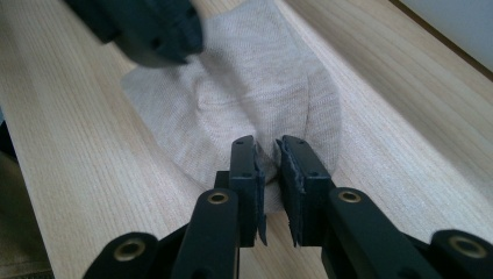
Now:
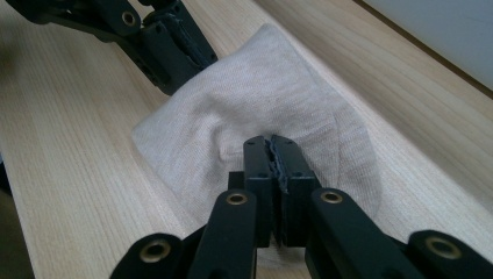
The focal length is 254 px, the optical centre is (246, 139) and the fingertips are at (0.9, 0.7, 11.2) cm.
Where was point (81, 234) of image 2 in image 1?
[81, 189]
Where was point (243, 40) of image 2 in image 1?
[235, 3]
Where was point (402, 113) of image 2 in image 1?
[390, 83]
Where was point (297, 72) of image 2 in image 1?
[277, 34]
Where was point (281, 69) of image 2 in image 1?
[264, 30]
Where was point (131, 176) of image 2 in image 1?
[128, 137]
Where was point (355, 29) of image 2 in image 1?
[350, 0]
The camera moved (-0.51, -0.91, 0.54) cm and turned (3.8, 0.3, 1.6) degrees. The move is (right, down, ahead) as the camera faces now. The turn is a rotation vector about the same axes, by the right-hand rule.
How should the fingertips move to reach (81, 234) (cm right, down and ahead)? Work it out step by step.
Match in image 1: (81, 189)
Lens distortion: small
Corrected for the turn = (81, 189) rotated by (-3.8, -0.3, -1.6) degrees = (78, 212)
Parallax in y = 212 - 234 = -22 px
Pixels from centre = 212 - 139 = 73 px
Depth = (focal length · move down - pixels from centre · move ahead) / parallax = (254 · (-0.91) - 73 · 0.54) / (-22) = (-231.14 - 39.42) / (-22) = -270.56 / (-22) = 12.3 cm
Right of the camera = (x - centre x) · depth / focal length = (81 - 246) · 12.3 / 254 = -8.0 cm
Down from the camera = (y - centre y) · depth / focal length = (234 - 139) · 12.3 / 254 = 4.6 cm
From the fingertips = (right, down, depth) - fingertips = (-8.0, 4.6, 12.3) - (0.9, 0.7, 11.2) = (-8.9, 3.9, 1.1) cm
If I closed now, would that point be between the fingertips? no
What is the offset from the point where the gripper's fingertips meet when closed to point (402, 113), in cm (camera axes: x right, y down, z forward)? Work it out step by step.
Match in image 1: (390, 83)
Lens distortion: small
Corrected for the turn = (390, 83) rotated by (-3.8, -0.3, -1.6) degrees = (385, 97)
Parallax in x = 385 - 402 = -17 px
Pixels from centre = 385 - 246 = 139 px
Depth = (focal length · move right - pixels from centre · move ahead) / parallax = (254 · (-0.51) - 139 · 0.54) / (-17) = (-129.54 - 75.06) / (-17) = -204.6 / (-17) = 12.0 cm
Right of the camera ≈ 7.5 cm
Down from the camera ≈ -1.3 cm
From the fingertips = (right, down, depth) - fingertips = (7.5, -1.3, 12.0) - (0.9, 0.7, 11.2) = (6.6, -2.0, 0.8) cm
If I closed now, would that point be between the fingertips? no
